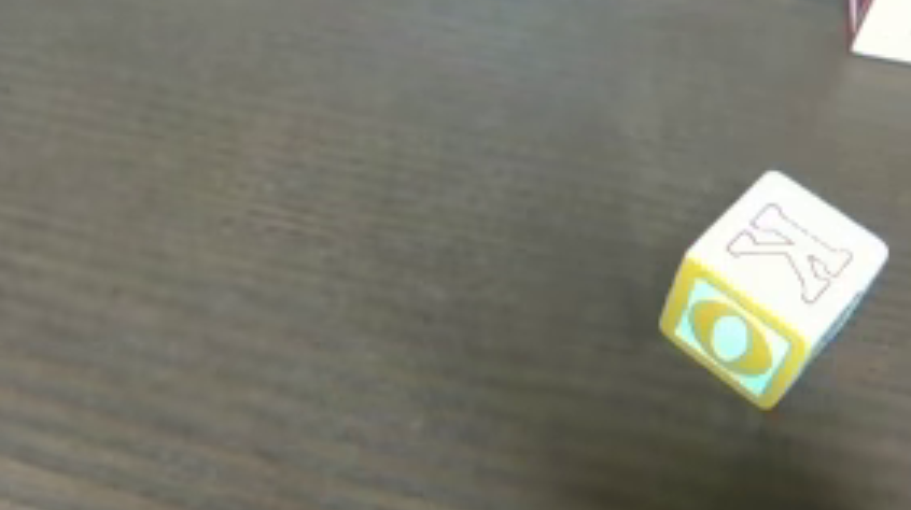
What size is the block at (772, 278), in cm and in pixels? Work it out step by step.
True size ≈ 4.0 cm
Edges: (708, 365), (828, 205)
Size in pixels = √((828 − 708)² + (365 − 205)²) = 200 px
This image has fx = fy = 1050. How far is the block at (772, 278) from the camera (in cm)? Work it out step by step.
Distance = focal length × true size ÷ size in pixels = 1050 × 4.0 ÷ 200 = 21.0 cm
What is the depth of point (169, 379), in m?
0.210
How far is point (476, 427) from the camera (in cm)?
21.1
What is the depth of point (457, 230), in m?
0.236
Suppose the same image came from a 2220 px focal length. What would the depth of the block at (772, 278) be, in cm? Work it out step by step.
Distance = focal length × true size ÷ size in pixels = 2220 × 4.0 ÷ 200 = 44.4 cm
